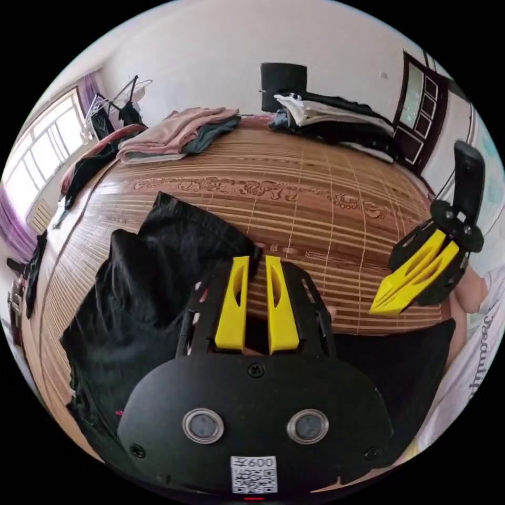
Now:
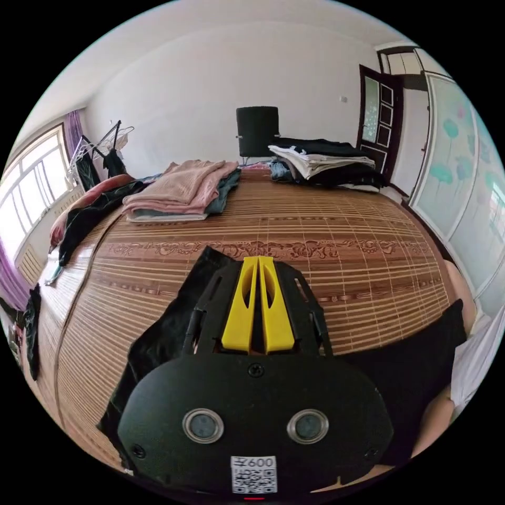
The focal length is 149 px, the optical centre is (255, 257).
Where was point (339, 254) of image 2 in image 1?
[297, 199]
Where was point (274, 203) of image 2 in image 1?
[254, 146]
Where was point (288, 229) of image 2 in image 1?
[250, 168]
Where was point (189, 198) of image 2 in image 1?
[167, 139]
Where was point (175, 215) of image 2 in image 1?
[157, 156]
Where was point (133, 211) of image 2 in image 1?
[125, 155]
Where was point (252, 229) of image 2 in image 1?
[214, 166]
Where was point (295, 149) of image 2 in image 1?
[293, 96]
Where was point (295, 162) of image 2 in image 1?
[292, 109]
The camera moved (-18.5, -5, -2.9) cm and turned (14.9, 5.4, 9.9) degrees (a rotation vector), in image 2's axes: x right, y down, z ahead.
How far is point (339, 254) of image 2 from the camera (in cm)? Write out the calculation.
Same point in image 1: (297, 199)
Lens distortion: too large to triangulate
Depth by eye: about 37.9 cm
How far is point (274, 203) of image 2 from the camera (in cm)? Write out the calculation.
Same point in image 1: (254, 146)
Lens distortion: too large to triangulate
Depth by eye: about 56.8 cm
